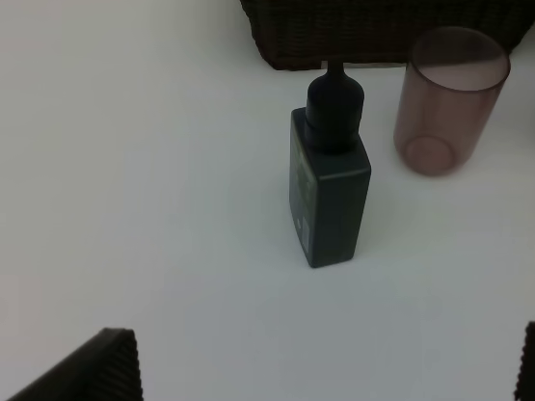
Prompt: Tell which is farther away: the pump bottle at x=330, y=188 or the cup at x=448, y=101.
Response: the cup

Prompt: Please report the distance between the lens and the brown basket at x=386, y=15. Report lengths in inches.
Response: 18.8 in

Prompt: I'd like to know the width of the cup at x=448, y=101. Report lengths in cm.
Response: 6.6 cm

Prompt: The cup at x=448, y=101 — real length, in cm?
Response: 11.3 cm

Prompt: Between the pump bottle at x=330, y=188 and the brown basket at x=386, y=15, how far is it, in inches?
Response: 8.1 in

